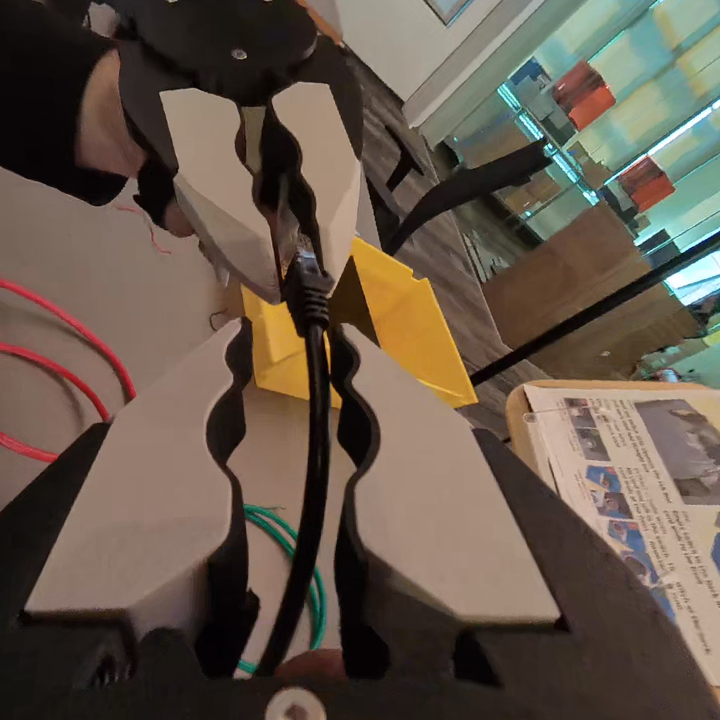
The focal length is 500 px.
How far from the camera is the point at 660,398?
0.58 metres

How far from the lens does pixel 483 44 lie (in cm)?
488.0

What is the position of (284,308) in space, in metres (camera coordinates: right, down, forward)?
(-0.101, -0.063, 0.614)

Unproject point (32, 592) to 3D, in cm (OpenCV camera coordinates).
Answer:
(-4.3, 3.0, 5.8)

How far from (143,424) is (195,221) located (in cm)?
10.2

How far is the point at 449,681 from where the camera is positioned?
54 millimetres

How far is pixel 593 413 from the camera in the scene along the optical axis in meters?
0.56

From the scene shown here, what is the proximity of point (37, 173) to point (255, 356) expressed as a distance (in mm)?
267

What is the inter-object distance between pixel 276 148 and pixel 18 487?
0.28m

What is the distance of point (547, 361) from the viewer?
12.974ft

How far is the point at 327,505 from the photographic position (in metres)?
0.51

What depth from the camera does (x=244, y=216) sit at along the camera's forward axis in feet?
0.53

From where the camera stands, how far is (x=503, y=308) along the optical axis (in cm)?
380.1
